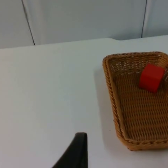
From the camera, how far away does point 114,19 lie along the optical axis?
2.435ft

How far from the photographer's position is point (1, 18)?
68.9cm

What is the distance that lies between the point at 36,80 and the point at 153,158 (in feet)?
1.252

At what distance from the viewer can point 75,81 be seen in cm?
62.8

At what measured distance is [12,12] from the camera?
26.80 inches

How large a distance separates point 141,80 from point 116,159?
0.215 metres

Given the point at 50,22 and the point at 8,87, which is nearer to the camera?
the point at 8,87

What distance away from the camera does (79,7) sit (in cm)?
69.5

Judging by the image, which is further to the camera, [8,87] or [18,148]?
[8,87]

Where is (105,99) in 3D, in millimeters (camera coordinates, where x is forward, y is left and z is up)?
(571, -57, -42)

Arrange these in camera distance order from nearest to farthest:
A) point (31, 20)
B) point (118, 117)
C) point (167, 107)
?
point (118, 117) → point (167, 107) → point (31, 20)

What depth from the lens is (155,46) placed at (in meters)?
0.740

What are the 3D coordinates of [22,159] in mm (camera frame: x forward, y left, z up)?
(461, 130, -159)

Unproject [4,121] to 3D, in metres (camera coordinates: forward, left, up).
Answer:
(0.536, 0.194, -0.092)

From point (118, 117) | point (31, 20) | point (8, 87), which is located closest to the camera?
point (118, 117)

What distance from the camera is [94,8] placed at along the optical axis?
70.4 centimetres

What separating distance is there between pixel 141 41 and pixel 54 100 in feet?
1.292

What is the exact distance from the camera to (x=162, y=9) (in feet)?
2.426

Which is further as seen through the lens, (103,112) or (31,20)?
(31,20)

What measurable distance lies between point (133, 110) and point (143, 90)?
0.078m

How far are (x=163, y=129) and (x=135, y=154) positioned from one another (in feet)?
0.286

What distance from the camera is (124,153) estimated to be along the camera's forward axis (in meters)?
0.456

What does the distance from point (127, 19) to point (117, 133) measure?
1.539 feet
